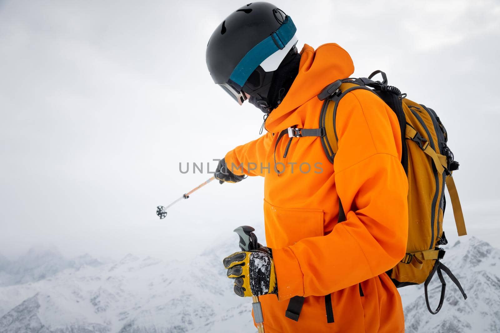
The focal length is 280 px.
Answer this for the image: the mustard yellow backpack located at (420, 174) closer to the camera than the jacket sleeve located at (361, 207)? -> No
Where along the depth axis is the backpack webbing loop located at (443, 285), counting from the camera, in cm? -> Roughly 72.0 cm
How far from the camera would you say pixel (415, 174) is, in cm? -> Roughly 64.1 cm
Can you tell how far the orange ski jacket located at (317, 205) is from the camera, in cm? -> Roughly 63.2 cm
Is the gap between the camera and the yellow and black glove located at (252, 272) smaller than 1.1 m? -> Yes
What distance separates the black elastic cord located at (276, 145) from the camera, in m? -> Roughly 0.750 m
